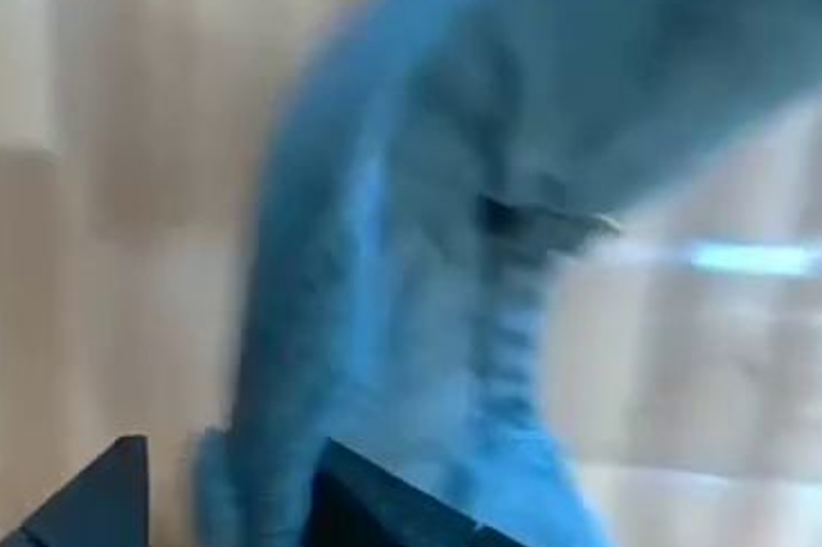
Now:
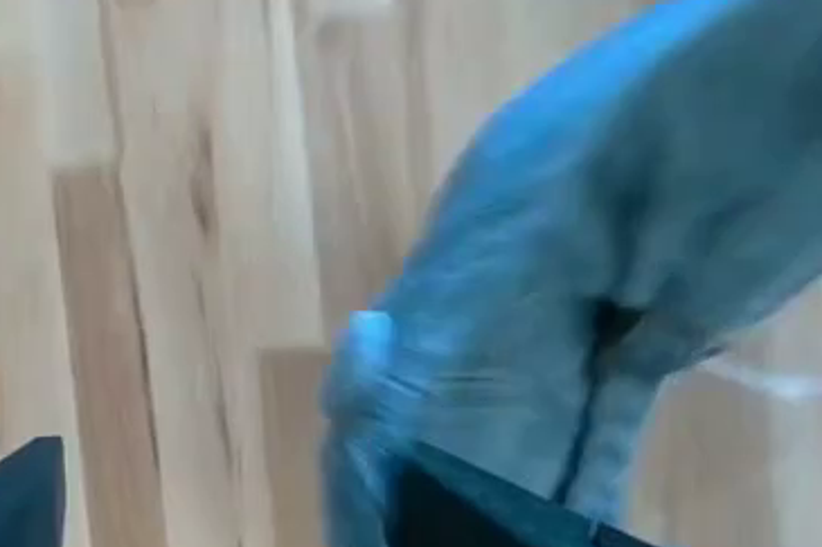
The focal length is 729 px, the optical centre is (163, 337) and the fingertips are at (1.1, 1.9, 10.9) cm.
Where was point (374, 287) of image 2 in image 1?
[123, 85]
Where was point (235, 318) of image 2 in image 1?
out of view
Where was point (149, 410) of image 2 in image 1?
out of view
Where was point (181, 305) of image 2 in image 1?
out of view
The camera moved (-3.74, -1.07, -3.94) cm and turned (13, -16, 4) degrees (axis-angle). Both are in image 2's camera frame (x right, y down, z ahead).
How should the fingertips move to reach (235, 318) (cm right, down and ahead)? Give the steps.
In image 1: out of view, so can't triangulate
Estimated depth ≈ 35.1 cm
Right of the camera = (x − centre x) × depth / focal length = (235 − 163) × 35.1 / 729 = 3.5 cm
Down from the camera = (y − centre y) × depth / focal length = (318 − 337) × 35.1 / 729 = -0.9 cm
Offset = (right, down, depth) − fingertips = (3.5, -0.9, 35.1) − (1.1, 1.9, 10.9) = (2.4, -2.8, 24.2) cm
Between the fingers? no
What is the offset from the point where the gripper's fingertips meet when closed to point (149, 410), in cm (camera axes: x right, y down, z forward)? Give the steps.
In image 1: out of view, so can't triangulate
Estimated depth ≈ 37.1 cm
Right of the camera = (x − centre x) × depth / focal length = (149 − 163) × 37.1 / 729 = -0.7 cm
Down from the camera = (y − centre y) × depth / focal length = (410 − 337) × 37.1 / 729 = 3.7 cm
Offset = (right, down, depth) − fingertips = (-0.7, 3.7, 37.1) − (1.1, 1.9, 10.9) = (-1.8, 1.8, 26.2) cm
Between the fingers? no
